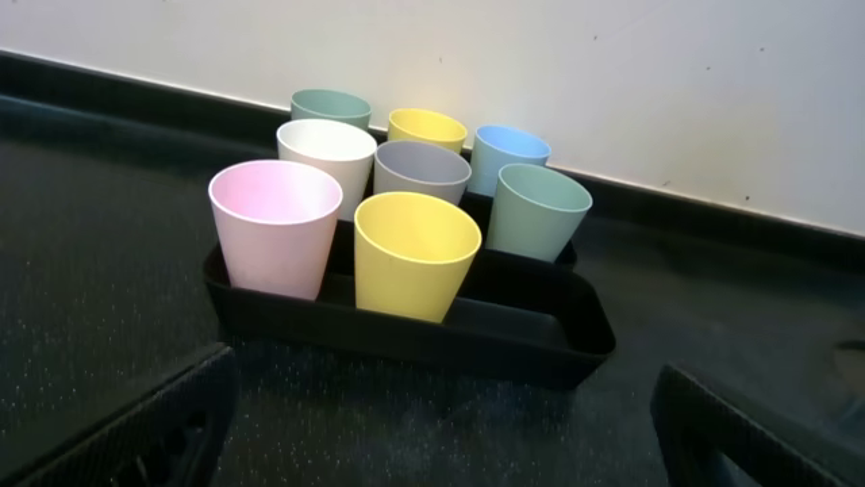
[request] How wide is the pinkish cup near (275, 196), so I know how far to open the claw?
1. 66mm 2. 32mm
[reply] 1
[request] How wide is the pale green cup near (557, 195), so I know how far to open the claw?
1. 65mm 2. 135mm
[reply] 1
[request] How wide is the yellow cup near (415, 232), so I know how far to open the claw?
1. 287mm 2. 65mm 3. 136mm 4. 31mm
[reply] 2
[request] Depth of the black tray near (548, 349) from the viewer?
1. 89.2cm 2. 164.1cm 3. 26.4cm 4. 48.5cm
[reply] 3
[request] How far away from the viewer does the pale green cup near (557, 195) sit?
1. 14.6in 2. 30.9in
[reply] 1
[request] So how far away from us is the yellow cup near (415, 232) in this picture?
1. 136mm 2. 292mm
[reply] 2
